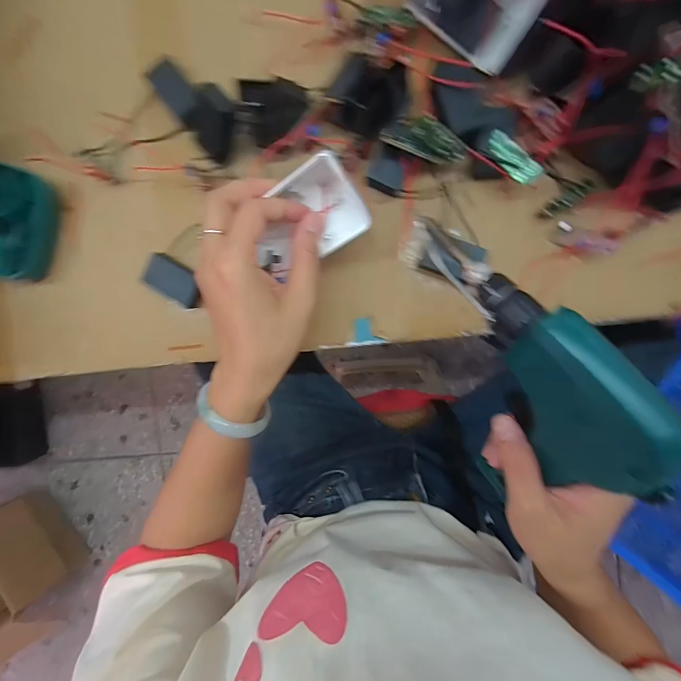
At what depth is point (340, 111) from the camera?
27.2 cm

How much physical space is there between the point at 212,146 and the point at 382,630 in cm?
36.6

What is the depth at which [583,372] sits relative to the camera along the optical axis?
0.159m

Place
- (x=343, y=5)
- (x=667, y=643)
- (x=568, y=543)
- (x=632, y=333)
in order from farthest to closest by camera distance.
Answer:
(x=667, y=643) → (x=632, y=333) → (x=343, y=5) → (x=568, y=543)

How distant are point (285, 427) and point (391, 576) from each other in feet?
0.796

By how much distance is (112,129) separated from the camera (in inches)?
11.73

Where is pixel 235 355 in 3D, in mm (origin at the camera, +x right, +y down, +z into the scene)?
(-71, 10, 234)

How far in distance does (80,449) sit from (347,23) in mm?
1380

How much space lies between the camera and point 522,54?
254 millimetres

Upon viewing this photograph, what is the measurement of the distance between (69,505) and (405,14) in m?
1.522

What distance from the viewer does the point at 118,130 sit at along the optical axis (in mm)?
296

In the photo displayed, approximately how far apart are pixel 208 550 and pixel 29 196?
343 mm

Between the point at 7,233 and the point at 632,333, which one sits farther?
the point at 632,333

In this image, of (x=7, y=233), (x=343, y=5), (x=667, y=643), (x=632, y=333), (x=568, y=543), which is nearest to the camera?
(x=568, y=543)

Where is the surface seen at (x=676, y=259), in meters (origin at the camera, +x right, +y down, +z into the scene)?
(0.269, -0.065, 0.277)

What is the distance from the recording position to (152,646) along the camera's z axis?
0.214 metres

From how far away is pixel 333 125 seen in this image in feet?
0.913

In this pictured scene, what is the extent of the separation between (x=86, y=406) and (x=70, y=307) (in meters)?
0.977

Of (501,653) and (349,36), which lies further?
(349,36)

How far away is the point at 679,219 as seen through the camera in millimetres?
271

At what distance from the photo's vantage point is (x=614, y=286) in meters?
0.283

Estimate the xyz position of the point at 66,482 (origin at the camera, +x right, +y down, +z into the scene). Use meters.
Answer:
(-0.900, 0.467, 1.138)

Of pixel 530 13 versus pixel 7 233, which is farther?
pixel 7 233
